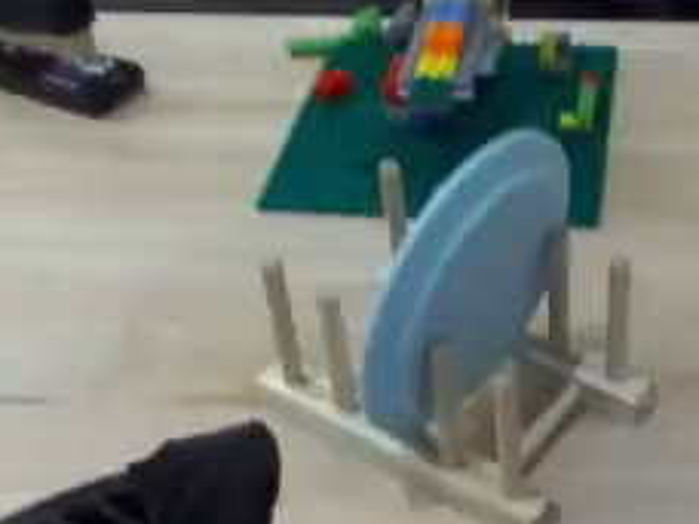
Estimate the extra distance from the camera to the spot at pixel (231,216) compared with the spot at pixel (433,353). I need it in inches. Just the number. 7.5
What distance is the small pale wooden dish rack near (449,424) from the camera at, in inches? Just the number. 14.7
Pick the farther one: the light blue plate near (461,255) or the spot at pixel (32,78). spot at pixel (32,78)
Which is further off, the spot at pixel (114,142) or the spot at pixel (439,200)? spot at pixel (114,142)
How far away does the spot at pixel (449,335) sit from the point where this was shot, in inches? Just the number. 14.2
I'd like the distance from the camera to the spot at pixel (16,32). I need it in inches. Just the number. 25.0
